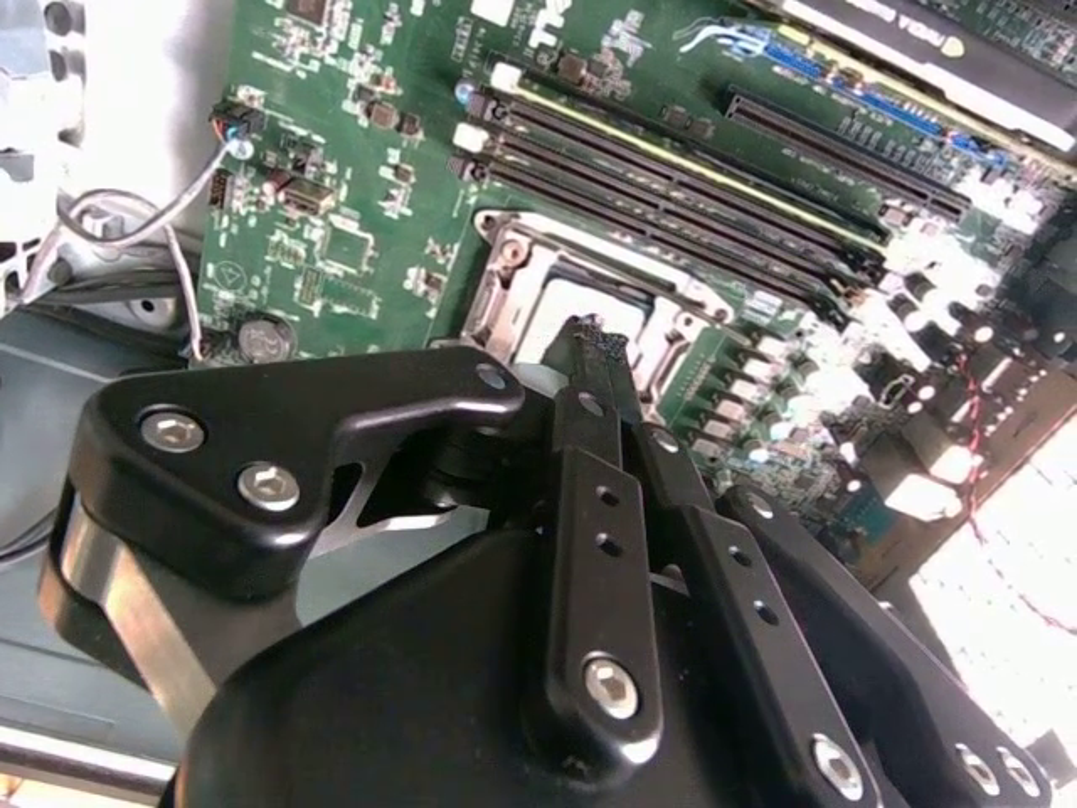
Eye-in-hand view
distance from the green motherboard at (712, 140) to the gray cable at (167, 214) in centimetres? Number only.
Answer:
16.9
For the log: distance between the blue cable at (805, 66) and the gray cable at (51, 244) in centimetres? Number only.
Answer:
28.2
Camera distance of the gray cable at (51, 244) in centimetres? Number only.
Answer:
26.0
